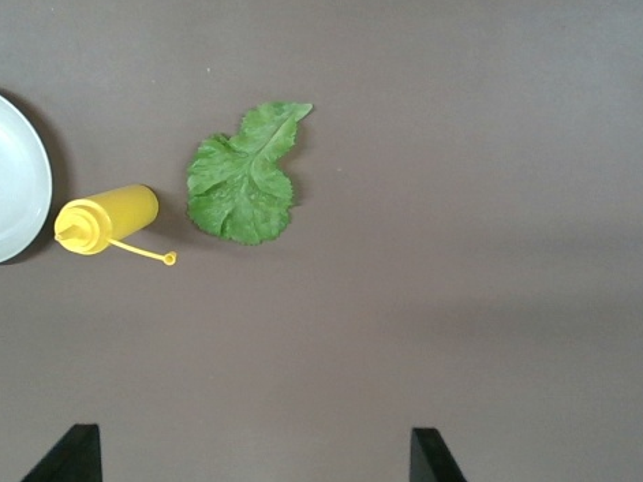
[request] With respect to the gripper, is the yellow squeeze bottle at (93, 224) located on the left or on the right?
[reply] left
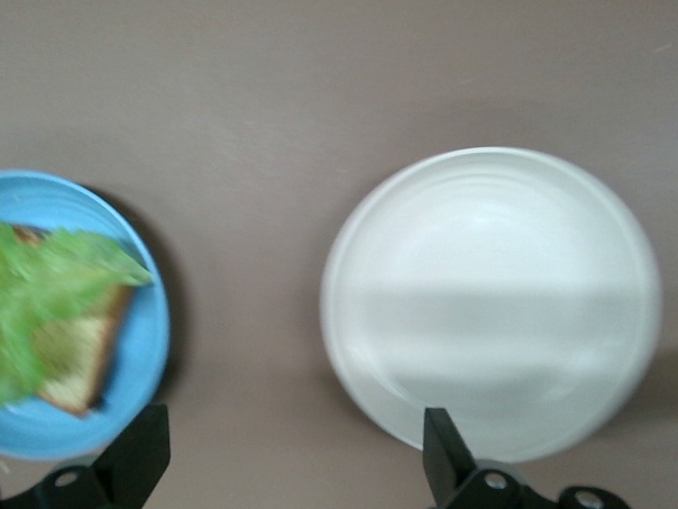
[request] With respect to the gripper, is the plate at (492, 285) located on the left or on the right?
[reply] right
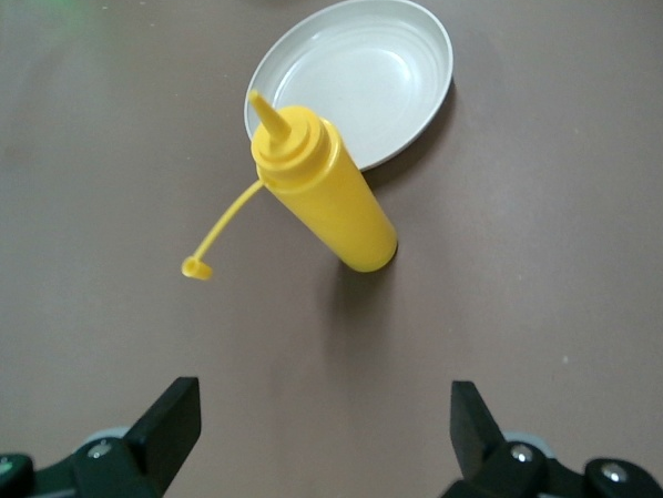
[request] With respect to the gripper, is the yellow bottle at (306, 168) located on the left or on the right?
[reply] left
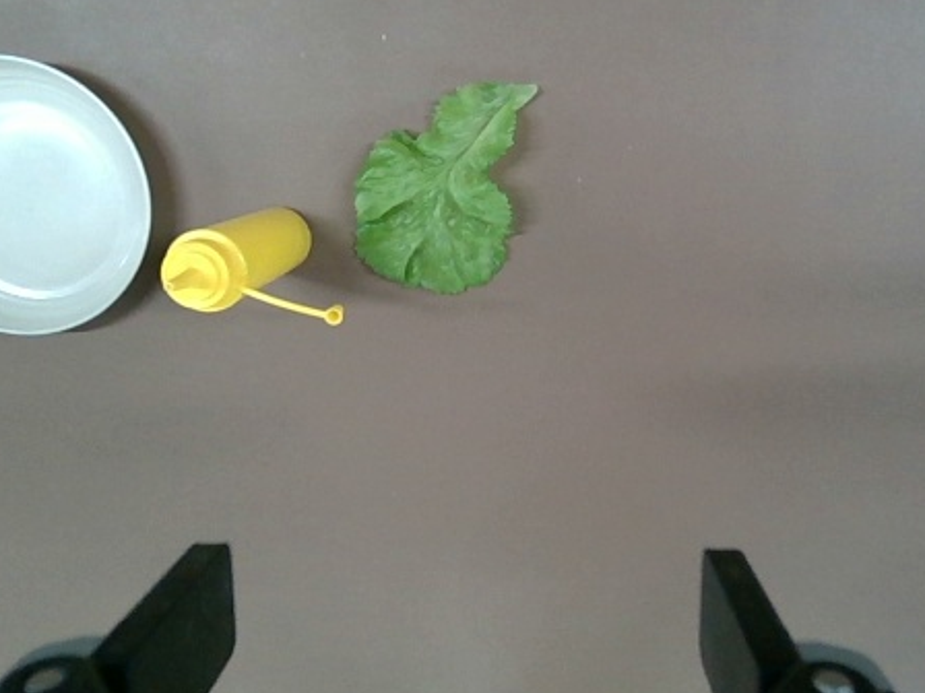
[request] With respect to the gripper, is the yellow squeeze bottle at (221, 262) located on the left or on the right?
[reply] left
